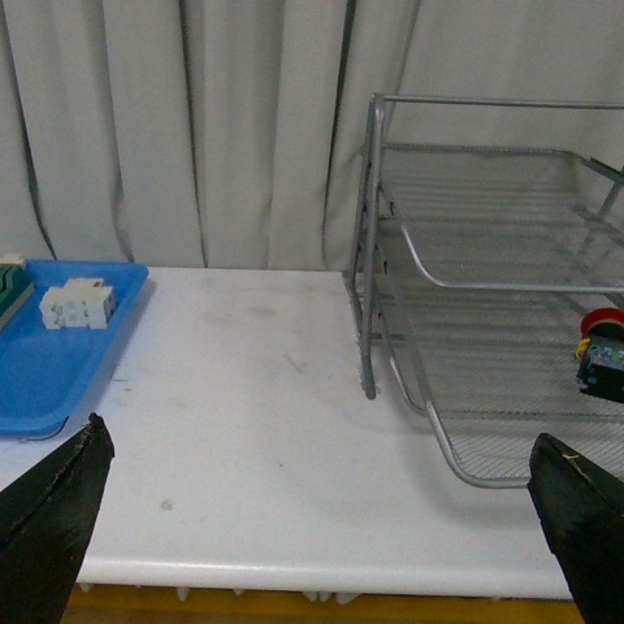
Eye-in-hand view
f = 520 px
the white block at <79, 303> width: 0.09 m
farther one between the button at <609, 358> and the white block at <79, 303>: the white block
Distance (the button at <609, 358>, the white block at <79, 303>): 0.52 m
